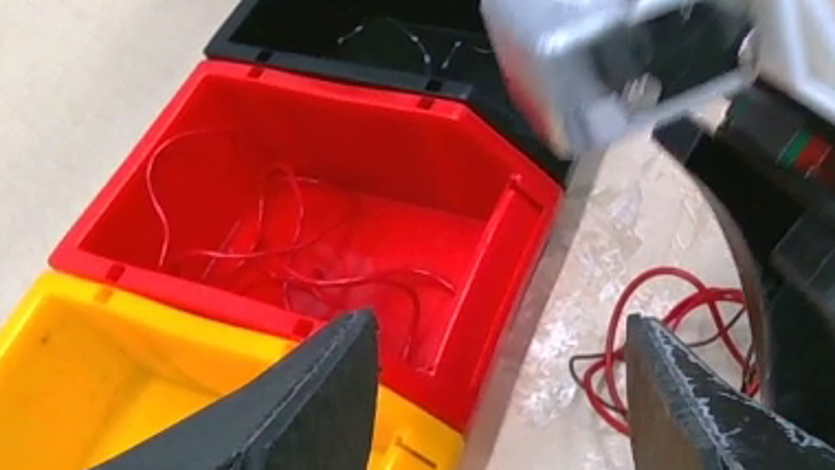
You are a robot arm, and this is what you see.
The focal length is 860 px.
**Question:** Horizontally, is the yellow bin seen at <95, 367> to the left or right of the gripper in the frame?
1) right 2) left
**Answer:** 2

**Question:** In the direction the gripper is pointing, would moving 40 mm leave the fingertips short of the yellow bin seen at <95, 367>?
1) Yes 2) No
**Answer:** 1

